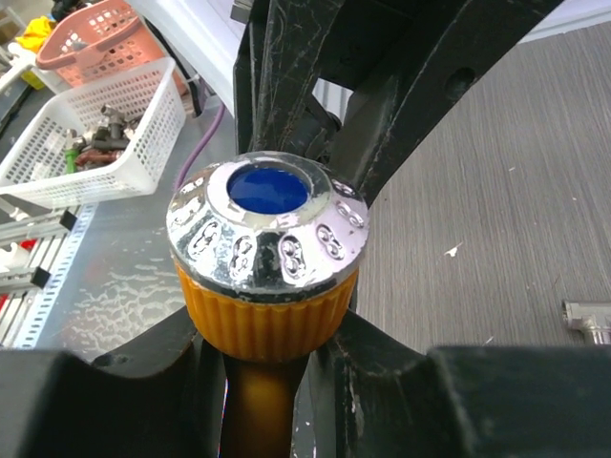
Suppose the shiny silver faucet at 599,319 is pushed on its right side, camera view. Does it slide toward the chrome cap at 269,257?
yes
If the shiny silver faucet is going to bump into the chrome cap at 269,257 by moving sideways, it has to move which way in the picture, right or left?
left
